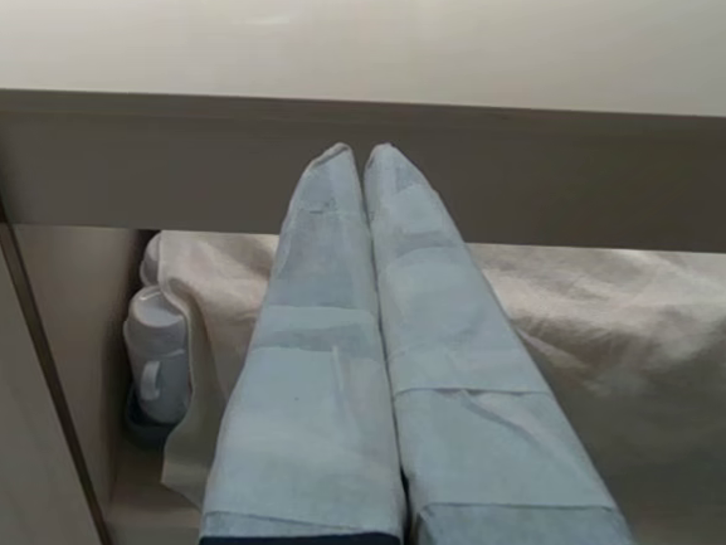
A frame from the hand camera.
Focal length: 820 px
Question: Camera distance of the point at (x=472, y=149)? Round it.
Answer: 0.44 m from the camera.

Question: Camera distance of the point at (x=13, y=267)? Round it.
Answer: 0.50 m from the camera.

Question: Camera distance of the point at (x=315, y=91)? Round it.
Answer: 0.42 m from the camera.

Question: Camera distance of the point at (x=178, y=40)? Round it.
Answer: 0.45 m from the camera.

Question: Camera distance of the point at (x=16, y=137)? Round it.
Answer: 0.44 m from the camera.

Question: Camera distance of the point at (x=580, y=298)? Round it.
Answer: 0.77 m from the camera.

